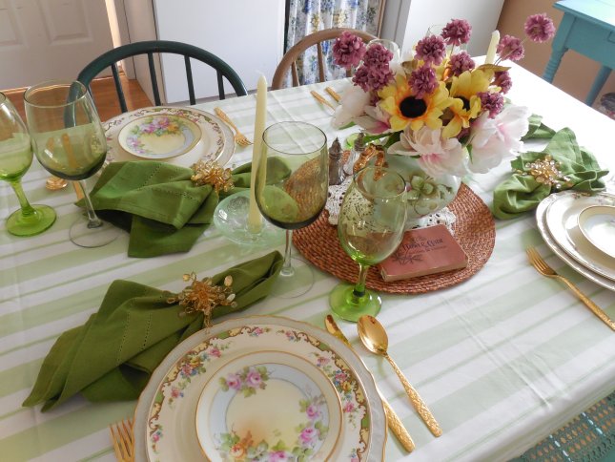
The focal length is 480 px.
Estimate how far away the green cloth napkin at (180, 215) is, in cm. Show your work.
Edges: (92, 187), (249, 186)
True size across the view ≈ 26.2 cm
Size in the image = √((249 - 92)² + (187 - 186)²) = 157 px
Depth = focal length × true size / size in the image = 480 × 26.2 / 157 = 80.1 cm
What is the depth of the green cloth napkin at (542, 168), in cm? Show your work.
Edges: (491, 209), (608, 171)
True size across the view ≈ 24.1 cm
Size in the image = √((608 - 491)² + (209 - 171)²) = 123 px
Depth = focal length × true size / size in the image = 480 × 24.1 / 123 = 94.0 cm
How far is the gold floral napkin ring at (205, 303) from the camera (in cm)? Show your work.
Edges: (166, 300), (235, 300)
True size across the view ≈ 9.4 cm
Size in the image = 235 - 166 = 69 px
Depth = focal length × true size / size in the image = 480 × 9.4 / 69 = 65.4 cm
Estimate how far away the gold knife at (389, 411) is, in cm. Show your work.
Edges: (325, 317), (412, 451)
True size across the view ≈ 19.0 cm
Size in the image = √((412 - 325)² + (451 - 317)²) = 160 px
Depth = focal length × true size / size in the image = 480 × 19.0 / 160 = 57.0 cm
